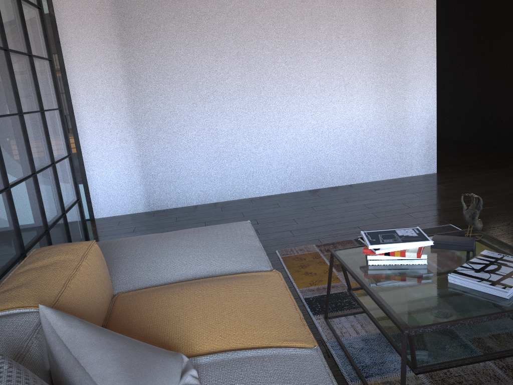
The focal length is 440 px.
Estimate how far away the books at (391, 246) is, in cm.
199.1
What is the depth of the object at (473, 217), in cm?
210.9
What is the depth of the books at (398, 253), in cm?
200.4
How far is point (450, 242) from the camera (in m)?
2.04
